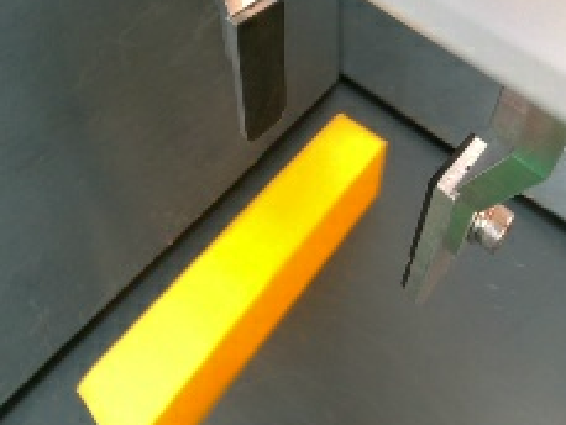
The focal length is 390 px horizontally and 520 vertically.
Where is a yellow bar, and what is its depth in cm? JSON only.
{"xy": [159, 381], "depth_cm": 17.4}
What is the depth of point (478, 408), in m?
0.210
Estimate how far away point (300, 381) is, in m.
0.215
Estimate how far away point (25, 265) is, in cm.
20.1
